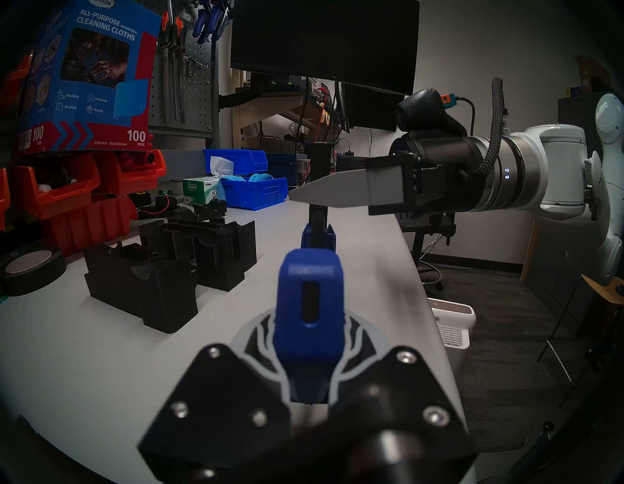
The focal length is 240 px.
Of the pair the spot at pixel column 449, row 112 and the spot at pixel column 214, row 123, the one farther out is the spot at pixel column 449, row 112.
A straight line from the spot at pixel column 173, row 211 to the spot at pixel column 153, row 411 would be 51.7 cm long.
The distance from the spot at pixel column 214, row 123 to the spot at pixel column 156, row 182 is 50.4 cm.
Straight-line distance, the spot at pixel column 357, row 149 to the spot at pixel column 449, row 112: 96.9 cm.
Along the camera's viewing axis, the spot at pixel column 156, row 182 is 41.6 cm out.
